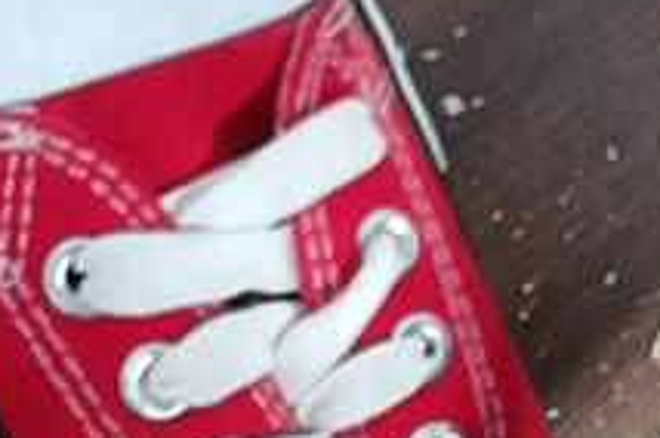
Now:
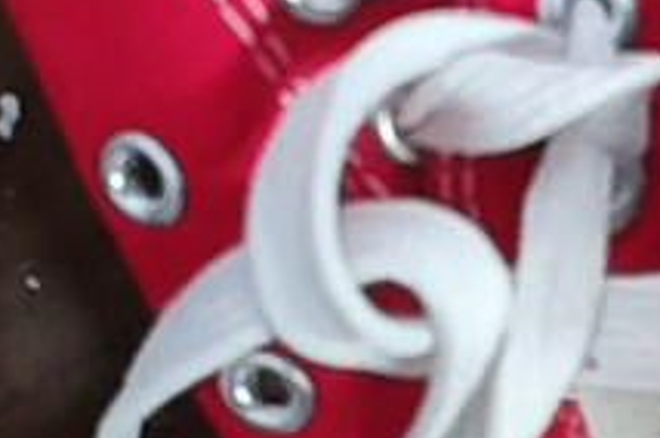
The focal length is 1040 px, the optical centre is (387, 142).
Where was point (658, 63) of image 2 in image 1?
out of view
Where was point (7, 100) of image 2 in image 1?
out of view
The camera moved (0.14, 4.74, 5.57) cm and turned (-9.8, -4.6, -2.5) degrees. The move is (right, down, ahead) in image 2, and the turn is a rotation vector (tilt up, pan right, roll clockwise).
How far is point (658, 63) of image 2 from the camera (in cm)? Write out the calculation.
Match in image 1: out of view, so can't triangulate
Depth by eye ~ 8.4 cm
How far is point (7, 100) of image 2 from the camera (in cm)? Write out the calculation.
Match in image 1: out of view, so can't triangulate
Depth by eye ~ 11.4 cm
